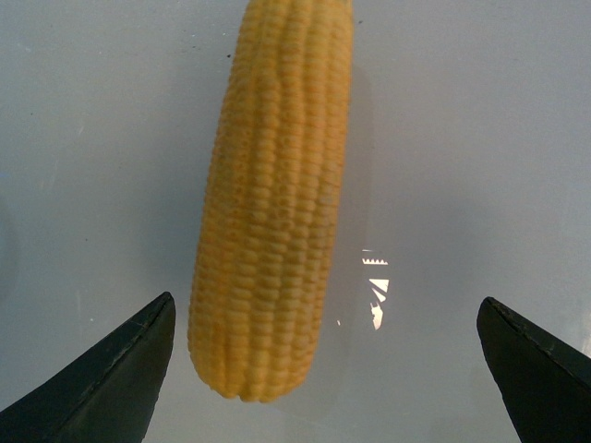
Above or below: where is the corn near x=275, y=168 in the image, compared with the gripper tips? In the image, the corn near x=275, y=168 is above the gripper tips.
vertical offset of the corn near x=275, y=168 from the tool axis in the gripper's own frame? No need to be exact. You'd move 3 cm up.
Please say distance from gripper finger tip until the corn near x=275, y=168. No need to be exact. About 5 cm straight-line.
